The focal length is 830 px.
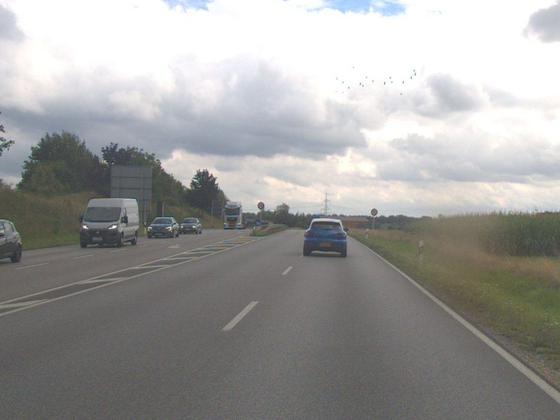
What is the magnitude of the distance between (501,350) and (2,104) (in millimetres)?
45506

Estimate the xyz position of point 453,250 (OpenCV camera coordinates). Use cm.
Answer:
(843, 187, 3954)

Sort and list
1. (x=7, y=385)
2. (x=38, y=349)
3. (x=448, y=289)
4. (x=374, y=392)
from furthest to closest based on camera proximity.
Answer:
(x=448, y=289)
(x=38, y=349)
(x=7, y=385)
(x=374, y=392)

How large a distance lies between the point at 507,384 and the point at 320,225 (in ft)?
89.4

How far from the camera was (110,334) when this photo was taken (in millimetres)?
11467

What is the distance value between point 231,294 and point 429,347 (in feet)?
25.2

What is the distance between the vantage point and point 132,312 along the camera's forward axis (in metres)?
14.0

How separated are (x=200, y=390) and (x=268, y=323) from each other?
4.92 m

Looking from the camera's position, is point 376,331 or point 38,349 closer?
point 38,349

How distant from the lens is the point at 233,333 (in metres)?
11.3

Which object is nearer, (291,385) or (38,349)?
(291,385)

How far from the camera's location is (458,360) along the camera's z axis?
9.26 metres

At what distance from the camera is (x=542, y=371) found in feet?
28.2

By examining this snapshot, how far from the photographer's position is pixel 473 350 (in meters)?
9.90

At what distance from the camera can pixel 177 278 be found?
71.7ft

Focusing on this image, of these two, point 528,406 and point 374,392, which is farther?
point 374,392

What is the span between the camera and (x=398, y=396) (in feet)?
23.7

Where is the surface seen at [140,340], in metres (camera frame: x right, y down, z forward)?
(-1.77, 1.59, 10.76)

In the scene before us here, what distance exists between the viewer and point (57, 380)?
8194 mm

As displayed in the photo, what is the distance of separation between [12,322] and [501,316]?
7.72m

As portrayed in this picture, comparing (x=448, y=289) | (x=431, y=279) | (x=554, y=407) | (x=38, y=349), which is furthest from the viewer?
(x=431, y=279)

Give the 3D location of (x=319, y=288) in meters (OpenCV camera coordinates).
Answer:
(0.92, 1.72, 19.00)

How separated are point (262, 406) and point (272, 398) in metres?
0.38
